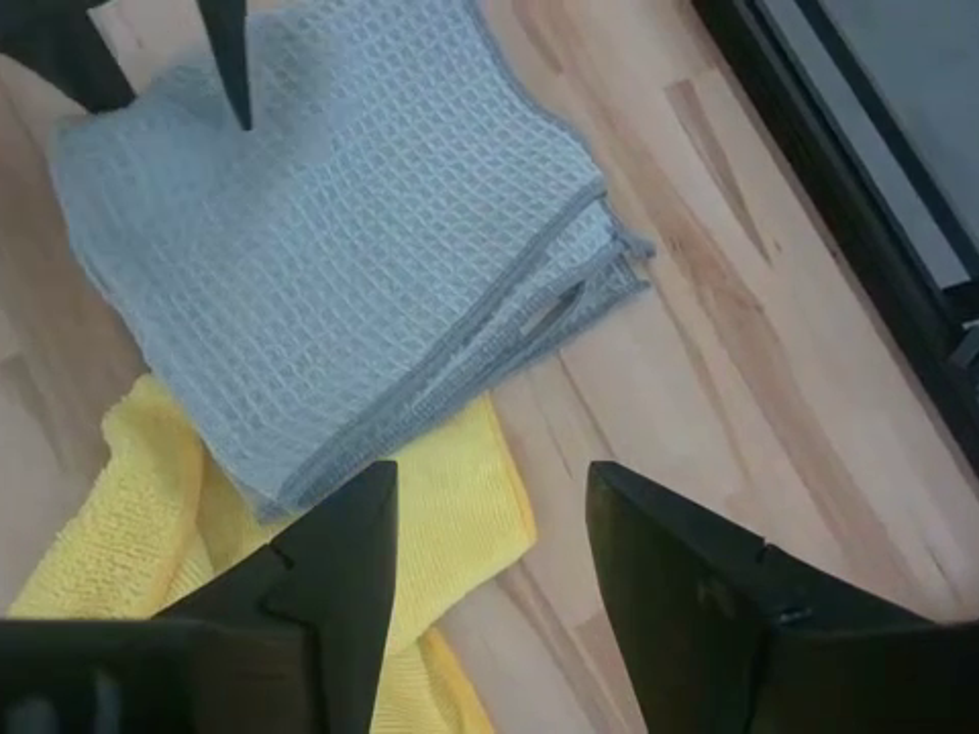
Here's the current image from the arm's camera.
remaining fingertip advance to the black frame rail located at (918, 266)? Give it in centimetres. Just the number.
22.7
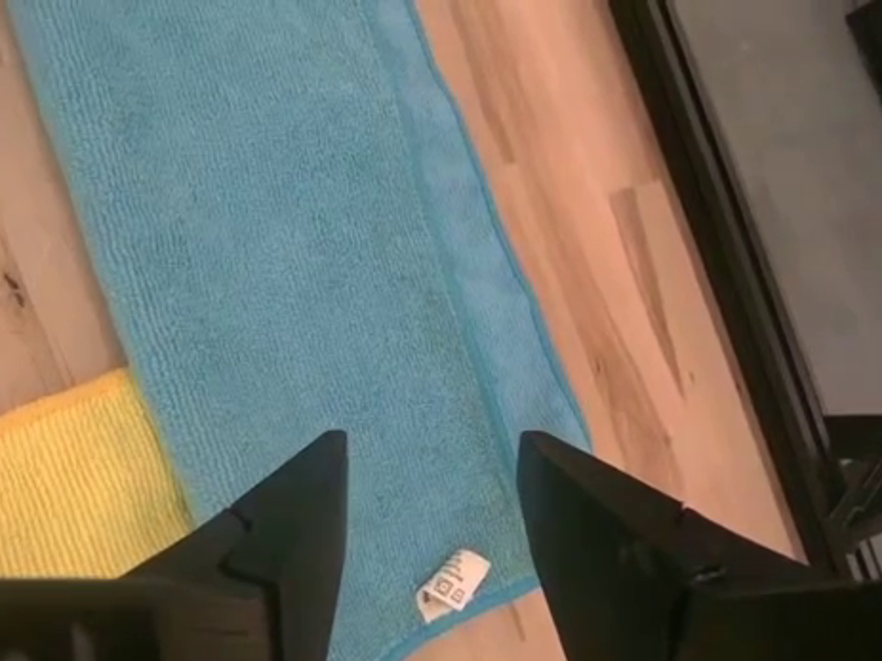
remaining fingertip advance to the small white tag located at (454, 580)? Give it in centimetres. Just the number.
8.5
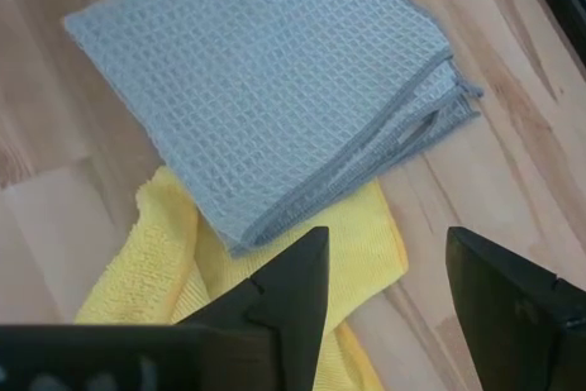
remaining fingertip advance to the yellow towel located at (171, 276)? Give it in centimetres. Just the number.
7.4
